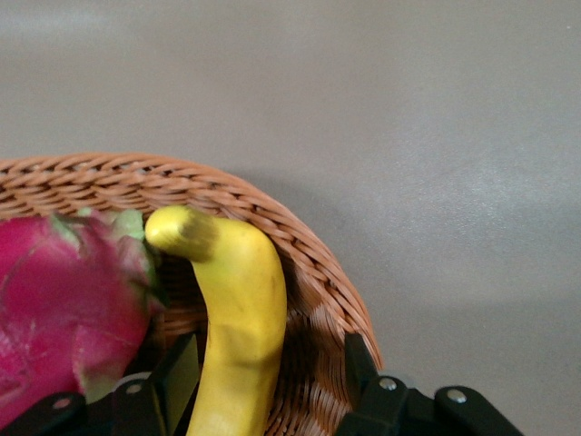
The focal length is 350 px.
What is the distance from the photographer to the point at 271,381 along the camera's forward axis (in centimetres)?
17.4

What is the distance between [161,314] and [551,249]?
24.8cm

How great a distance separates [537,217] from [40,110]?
0.34 metres

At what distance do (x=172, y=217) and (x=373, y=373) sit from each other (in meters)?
0.09

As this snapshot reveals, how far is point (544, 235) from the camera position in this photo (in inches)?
8.60

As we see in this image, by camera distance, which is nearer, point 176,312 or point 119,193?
point 119,193

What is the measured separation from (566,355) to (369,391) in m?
0.18

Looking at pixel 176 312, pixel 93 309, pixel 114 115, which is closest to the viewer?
pixel 93 309

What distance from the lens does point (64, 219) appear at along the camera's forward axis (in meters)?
0.16

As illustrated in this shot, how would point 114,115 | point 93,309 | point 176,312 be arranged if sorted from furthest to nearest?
1. point 114,115
2. point 176,312
3. point 93,309

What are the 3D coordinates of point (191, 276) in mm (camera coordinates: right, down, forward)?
(-63, 35, 218)

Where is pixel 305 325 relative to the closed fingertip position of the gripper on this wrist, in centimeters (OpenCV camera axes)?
(1.8, 0.0, 3.6)

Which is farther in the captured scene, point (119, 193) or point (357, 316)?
point (119, 193)

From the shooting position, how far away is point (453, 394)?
0.10 metres

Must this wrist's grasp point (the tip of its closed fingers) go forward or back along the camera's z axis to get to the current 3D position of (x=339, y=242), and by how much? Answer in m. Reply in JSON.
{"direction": "forward", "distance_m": 0.063}

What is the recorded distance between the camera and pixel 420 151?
227 millimetres

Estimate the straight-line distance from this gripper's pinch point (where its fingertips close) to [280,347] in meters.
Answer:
0.01

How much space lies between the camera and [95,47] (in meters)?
0.25

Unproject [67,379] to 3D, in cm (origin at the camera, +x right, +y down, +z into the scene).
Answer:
(-9.1, 6.5, 14.1)

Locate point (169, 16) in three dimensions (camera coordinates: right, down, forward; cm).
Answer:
(-8.7, -14.3, 24.5)

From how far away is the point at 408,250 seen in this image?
0.22 metres

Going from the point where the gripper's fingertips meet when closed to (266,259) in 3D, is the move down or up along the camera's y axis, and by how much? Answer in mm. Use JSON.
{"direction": "up", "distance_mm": 42}

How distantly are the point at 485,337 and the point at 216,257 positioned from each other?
17.6 cm

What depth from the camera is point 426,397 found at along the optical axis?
112 mm

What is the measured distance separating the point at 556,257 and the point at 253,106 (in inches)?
8.52

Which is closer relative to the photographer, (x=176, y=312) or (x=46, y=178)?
(x=46, y=178)

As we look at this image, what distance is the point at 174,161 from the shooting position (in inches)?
6.76
